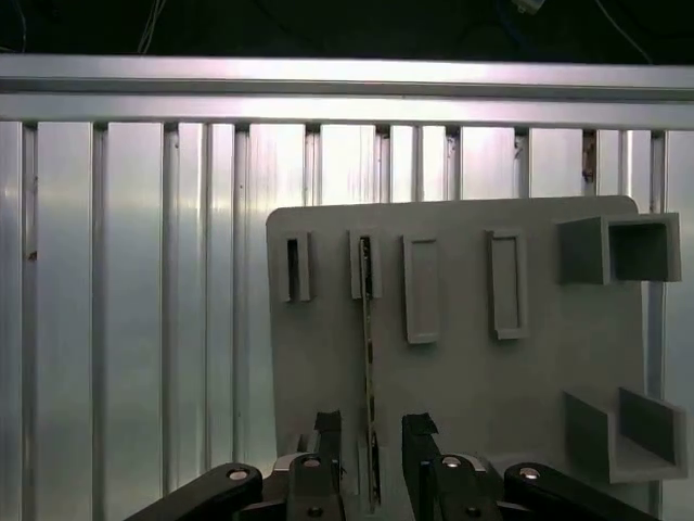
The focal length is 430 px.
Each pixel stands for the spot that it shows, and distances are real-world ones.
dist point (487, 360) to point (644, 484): 119 mm
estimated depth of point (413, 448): 128 mm
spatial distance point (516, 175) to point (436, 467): 188 mm
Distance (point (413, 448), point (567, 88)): 222 mm
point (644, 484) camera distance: 244 mm
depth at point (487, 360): 236 mm
